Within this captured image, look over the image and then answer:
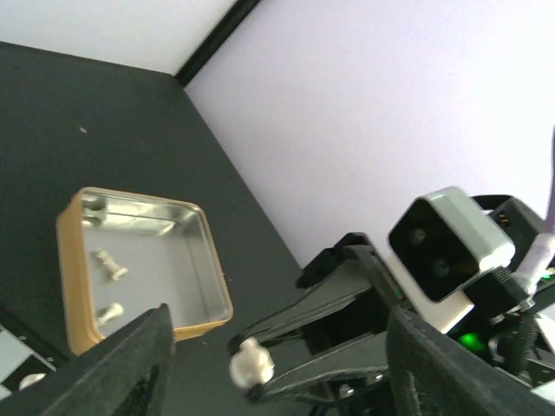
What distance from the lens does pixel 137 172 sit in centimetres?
53.8

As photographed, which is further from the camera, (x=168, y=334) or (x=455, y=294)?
(x=455, y=294)

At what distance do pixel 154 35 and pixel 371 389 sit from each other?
28.39 inches

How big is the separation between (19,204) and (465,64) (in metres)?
0.69

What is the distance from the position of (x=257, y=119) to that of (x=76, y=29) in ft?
1.22

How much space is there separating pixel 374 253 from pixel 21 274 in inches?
13.88

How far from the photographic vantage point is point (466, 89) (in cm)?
58.6

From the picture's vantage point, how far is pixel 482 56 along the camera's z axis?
0.57 metres

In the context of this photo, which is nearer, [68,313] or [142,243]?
[68,313]

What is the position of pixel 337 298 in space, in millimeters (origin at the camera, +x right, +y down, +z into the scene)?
(30, 45, 172)

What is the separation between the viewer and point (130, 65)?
70.2cm

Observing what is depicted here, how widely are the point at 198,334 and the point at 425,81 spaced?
571 mm

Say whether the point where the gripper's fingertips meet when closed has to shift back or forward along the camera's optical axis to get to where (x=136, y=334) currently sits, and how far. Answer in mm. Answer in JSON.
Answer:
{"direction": "back", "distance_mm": 22}

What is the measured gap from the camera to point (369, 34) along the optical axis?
639 millimetres

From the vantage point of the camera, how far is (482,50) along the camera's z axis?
56.6cm

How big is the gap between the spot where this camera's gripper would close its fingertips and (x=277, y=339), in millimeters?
71

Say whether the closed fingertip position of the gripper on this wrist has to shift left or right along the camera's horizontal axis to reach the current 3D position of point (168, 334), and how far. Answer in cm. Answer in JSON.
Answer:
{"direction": "left", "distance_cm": 3.1}

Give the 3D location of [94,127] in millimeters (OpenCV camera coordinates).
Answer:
(-285, -125, 520)

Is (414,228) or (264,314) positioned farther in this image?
(264,314)

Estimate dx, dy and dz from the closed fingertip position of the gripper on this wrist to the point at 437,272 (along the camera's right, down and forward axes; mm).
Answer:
(74, -3, 64)

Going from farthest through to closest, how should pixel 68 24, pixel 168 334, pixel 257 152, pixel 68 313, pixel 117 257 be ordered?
1. pixel 257 152
2. pixel 68 24
3. pixel 117 257
4. pixel 68 313
5. pixel 168 334

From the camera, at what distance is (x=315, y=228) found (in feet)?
2.51

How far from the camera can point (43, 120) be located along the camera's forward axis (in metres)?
0.46

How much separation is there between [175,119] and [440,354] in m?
0.70

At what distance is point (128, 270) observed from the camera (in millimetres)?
435

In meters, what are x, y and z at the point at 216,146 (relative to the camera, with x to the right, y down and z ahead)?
(-0.138, -0.139, 0.751)

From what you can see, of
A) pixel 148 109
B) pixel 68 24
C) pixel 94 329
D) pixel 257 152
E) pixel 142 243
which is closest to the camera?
pixel 94 329
